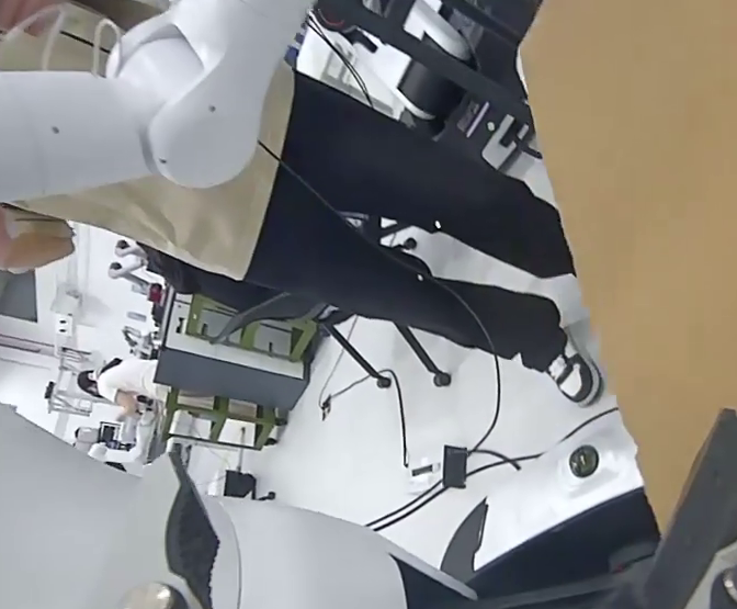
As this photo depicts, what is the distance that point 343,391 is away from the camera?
235.1 centimetres

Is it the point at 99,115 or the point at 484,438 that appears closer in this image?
the point at 99,115

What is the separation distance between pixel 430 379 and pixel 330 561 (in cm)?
131.8

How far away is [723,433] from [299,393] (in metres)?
2.874

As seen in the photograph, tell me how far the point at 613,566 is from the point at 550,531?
0.324 feet

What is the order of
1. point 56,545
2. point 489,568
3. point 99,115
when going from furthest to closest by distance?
point 489,568 → point 99,115 → point 56,545

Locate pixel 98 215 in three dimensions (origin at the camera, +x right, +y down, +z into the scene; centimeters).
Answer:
(-34.3, -10.6, 75.7)

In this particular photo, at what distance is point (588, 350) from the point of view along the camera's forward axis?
0.974 metres

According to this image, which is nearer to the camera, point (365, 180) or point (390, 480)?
point (365, 180)

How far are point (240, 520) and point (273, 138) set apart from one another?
21.98 inches

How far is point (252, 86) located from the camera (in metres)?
0.453

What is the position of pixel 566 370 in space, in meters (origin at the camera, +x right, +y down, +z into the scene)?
(0.375, 0.133, 0.970)

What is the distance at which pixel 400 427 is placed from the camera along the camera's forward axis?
1.792m

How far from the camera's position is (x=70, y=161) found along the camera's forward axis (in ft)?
1.441

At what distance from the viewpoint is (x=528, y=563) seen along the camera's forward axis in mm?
693

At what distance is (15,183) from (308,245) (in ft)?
1.409

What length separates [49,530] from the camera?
12.10 inches

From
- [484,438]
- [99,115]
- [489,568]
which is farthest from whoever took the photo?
[484,438]

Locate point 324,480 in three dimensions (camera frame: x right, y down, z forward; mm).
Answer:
(-202, 768, 2237)

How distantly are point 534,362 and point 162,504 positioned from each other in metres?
0.951

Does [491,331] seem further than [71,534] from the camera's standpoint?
Yes

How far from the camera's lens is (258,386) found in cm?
285.6

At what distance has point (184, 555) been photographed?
0.097 m
